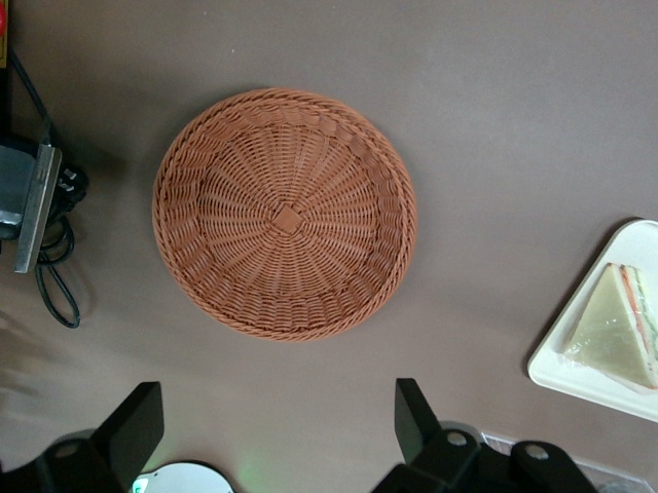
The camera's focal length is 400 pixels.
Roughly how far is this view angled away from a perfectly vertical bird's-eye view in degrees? 22°.
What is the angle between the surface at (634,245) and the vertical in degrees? 88°.
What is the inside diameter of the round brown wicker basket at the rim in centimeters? 27.3 centimeters.
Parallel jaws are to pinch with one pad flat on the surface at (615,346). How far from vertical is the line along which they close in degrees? 76°.
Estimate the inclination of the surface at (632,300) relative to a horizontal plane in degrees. 49°.
